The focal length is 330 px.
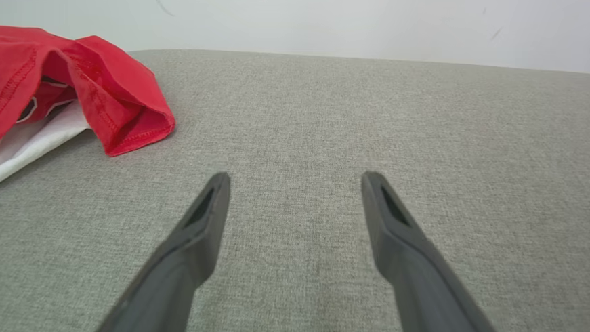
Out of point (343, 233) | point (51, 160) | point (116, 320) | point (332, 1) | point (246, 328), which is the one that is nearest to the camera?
point (116, 320)

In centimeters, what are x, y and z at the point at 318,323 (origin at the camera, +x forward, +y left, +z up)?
(15.0, -1.0, -7.3)

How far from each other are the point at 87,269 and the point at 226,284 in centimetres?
7.4

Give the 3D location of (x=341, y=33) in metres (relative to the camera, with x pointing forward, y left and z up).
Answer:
(0.573, -0.079, 0.229)

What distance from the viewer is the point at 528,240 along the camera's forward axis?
18.1 centimetres

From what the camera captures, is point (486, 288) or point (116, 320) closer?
point (116, 320)

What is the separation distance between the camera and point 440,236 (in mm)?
183

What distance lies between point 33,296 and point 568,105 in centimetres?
44.2

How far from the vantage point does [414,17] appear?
0.551m

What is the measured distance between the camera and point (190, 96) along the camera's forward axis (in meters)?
0.301

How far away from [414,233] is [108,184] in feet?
0.646

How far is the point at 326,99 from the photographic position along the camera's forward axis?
0.298 metres

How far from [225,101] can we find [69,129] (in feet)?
0.398

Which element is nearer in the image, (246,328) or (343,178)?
(246,328)

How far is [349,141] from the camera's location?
24.4 cm

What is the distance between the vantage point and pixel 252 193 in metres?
0.205

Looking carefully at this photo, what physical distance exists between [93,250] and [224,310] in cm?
8.3

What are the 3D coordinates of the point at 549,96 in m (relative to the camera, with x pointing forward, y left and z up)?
(0.326, -0.254, 0.070)

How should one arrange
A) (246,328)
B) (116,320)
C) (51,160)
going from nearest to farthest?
(116,320) → (246,328) → (51,160)

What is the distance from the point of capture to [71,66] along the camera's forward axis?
0.636 feet

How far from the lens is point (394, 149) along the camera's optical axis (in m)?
0.238

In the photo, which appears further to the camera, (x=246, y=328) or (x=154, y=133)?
(x=154, y=133)

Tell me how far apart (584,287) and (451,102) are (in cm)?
18.3
